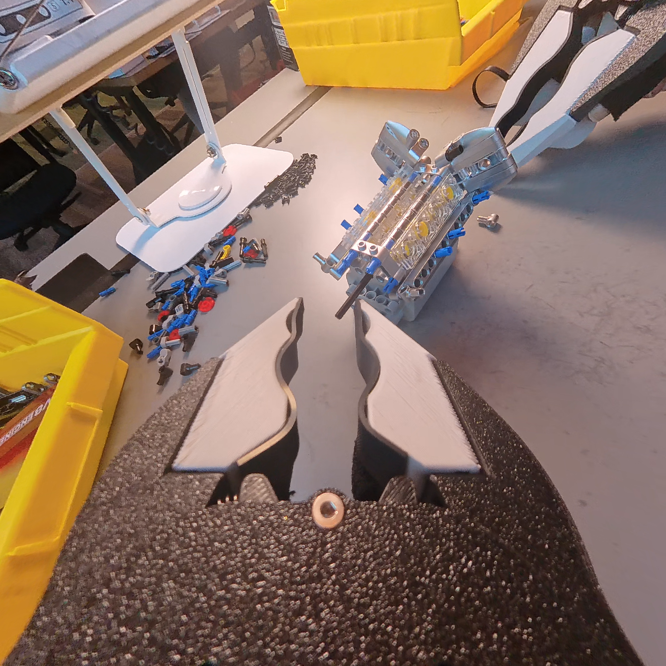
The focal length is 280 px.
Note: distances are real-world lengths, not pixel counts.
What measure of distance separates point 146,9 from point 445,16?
0.928ft

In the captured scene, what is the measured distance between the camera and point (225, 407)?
7.8 cm

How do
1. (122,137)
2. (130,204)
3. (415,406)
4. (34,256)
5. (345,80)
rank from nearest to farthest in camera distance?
(415,406) → (130,204) → (345,80) → (122,137) → (34,256)

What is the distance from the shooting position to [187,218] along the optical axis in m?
0.351

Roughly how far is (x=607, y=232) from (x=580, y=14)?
0.149m

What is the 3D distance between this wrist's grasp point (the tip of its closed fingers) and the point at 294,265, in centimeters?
12.9

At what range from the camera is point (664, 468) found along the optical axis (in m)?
0.131

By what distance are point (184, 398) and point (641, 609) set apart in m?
0.193

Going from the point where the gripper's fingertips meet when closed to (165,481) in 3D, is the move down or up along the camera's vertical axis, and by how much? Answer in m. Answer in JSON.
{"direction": "down", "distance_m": 0.046}

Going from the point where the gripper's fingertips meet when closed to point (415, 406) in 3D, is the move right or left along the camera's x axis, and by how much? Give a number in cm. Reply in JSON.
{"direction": "right", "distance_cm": 2.3}

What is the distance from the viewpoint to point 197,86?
12.52 inches

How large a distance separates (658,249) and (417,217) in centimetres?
16.8

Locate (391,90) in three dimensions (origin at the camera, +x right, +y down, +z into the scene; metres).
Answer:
(0.082, -0.340, 0.392)

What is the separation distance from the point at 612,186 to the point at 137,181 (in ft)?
8.118

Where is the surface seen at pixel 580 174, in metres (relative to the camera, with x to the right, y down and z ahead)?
(0.206, -0.132, 0.233)

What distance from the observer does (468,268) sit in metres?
0.215

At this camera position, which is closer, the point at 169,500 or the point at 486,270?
the point at 169,500

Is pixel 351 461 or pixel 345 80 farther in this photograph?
pixel 345 80

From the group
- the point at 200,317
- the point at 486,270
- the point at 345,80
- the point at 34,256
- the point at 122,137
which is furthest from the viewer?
the point at 34,256

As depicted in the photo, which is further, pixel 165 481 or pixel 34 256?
pixel 34 256

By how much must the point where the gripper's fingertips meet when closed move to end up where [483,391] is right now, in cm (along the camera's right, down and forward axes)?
(9.1, 5.0, 1.6)

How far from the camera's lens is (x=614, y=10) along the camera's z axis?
17.9 cm

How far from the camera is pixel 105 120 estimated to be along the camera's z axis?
142.4 cm

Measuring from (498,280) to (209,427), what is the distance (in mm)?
210

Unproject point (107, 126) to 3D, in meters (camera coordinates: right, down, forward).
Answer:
(-1.165, -1.066, 1.442)

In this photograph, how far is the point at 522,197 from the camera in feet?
0.775

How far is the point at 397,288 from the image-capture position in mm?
170
